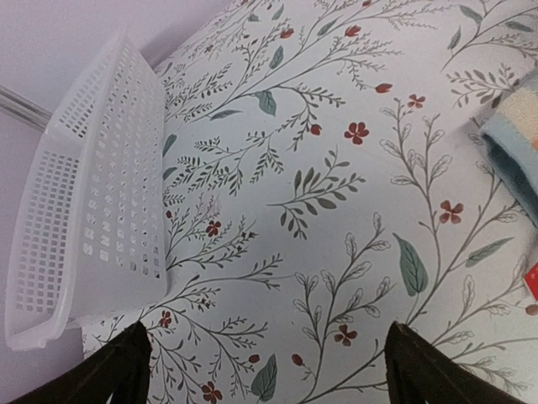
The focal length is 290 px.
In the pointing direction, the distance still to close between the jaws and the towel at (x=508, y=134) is 44 mm.
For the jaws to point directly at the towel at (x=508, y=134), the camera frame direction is up.
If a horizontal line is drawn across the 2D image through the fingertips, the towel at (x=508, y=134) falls above it.
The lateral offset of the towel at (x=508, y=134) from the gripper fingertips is 117 mm to the right.
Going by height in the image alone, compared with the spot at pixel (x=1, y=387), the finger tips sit higher.
